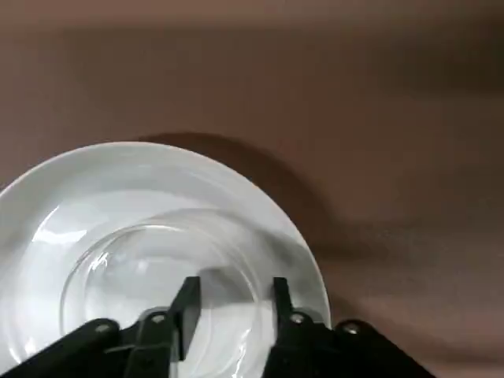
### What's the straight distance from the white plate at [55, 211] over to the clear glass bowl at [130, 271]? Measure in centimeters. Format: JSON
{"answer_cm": 4.8}

